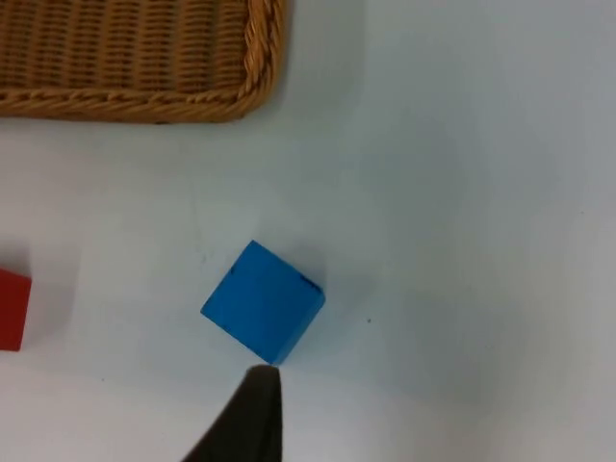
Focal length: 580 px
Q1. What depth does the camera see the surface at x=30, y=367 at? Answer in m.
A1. 0.37 metres

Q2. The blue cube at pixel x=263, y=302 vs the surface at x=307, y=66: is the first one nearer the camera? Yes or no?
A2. yes

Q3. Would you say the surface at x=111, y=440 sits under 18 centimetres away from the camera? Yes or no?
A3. no

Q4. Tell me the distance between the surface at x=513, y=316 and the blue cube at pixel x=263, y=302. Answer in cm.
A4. 15 centimetres

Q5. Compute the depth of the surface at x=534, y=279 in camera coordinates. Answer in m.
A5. 0.36 metres

